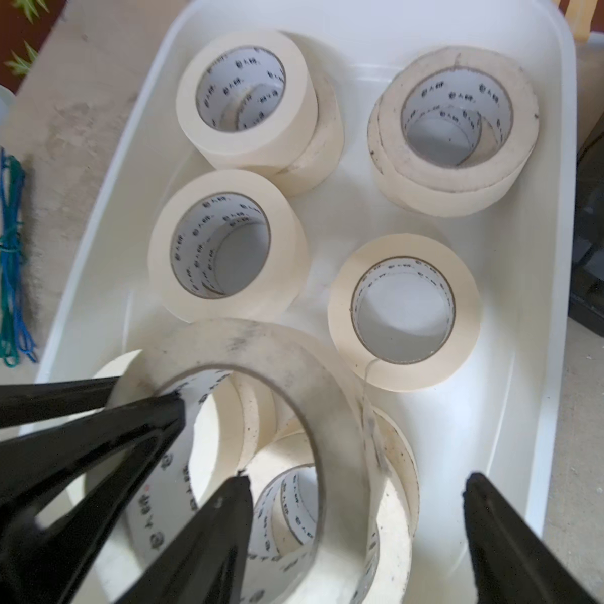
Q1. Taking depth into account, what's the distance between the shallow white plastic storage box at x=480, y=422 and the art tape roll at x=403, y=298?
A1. approximately 11.1 cm

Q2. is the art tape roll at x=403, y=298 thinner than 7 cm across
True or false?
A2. false

